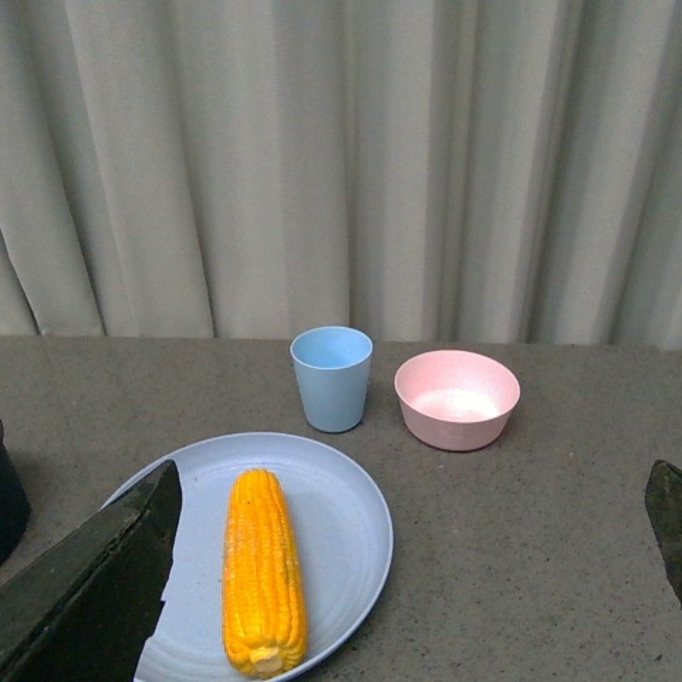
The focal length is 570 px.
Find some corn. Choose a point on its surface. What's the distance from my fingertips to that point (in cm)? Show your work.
Where the fingertips would meet: at (400, 475), depth ≈ 10.0 cm
Corn: at (264, 618), depth ≈ 32.7 cm
Forward = object depth - fingertip depth = 32.7 - 10.0 = 22.7 cm
Right of the fingertips ≈ -6.1 cm
Down from the fingertips ≈ 13.5 cm
Straight-line distance = √(forward² + right² + down²) = √(22.7² + (-6.1)² + 13.5²) = 27.1 cm
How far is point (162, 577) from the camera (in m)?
0.092
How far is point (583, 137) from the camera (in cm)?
61.6
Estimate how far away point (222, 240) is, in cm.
66.6
